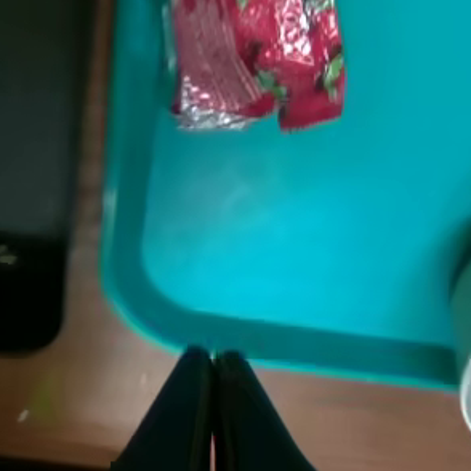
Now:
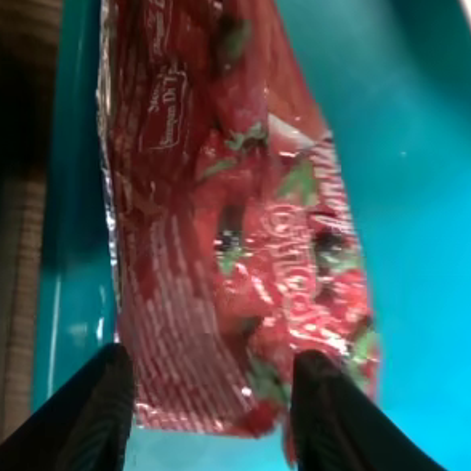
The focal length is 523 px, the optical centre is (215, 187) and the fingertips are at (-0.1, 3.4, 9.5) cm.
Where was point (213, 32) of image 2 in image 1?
out of view
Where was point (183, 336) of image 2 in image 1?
[212, 44]
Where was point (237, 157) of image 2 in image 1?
out of view
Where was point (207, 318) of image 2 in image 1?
[228, 36]
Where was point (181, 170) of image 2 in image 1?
out of view
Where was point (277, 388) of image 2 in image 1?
[275, 88]
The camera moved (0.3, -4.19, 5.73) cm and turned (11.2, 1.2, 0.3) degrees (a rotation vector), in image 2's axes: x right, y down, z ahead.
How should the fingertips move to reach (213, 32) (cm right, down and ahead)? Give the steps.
Match in image 1: out of view, so can't triangulate
Depth by eye ≈ 8.3 cm
Right of the camera = (x − centre x) × depth / focal length = (213 − 215) × 8.3 / 523 = 0.0 cm
Down from the camera = (y − centre y) × depth / focal length = (32 − 187) × 8.3 / 523 = -2.5 cm
From the fingertips = (right, down, depth) − fingertips = (0.0, -2.5, 8.3) − (-0.1, 3.4, 9.5) = (0.1, -5.9, -1.2) cm
Is that point where the fingertips would close? no
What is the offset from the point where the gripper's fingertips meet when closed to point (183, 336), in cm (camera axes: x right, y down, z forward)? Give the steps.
Match in image 1: (212, 44)
Lens distortion: small
Corrected for the turn = (212, 44) rotated by (-11.2, -1.2, -0.3) degrees = (201, 150)
Disparity in y = 150 − 336 = -186 px
Pixels from centre = 150 − 187 = -37 px
Depth = (focal length × move down − pixels from centre × move ahead) / disparity = (523 × (-4.19) − (-37) × 5.73) / (-186) = (-2191.37 − (-212.01)) / (-186) = -1979.36 / (-186) = 10.6 cm
Right of the camera = (x − centre x) × depth / focal length = (183 − 215) × 10.6 / 523 = -0.6 cm
Down from the camera = (y − centre y) × depth / focal length = (336 − 187) × 10.6 / 523 = 3.0 cm
From the fingertips = (right, down, depth) − fingertips = (-0.6, 3.0, 10.6) − (-0.1, 3.4, 9.5) = (-0.5, -0.4, 1.1) cm
Is that point where the fingertips would close? maybe
